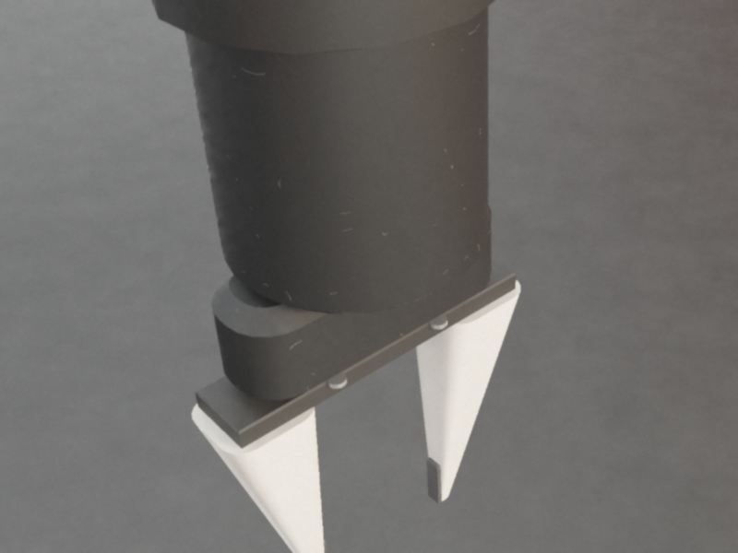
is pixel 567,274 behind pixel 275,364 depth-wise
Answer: yes
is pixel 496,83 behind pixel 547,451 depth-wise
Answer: yes
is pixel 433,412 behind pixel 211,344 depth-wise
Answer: no
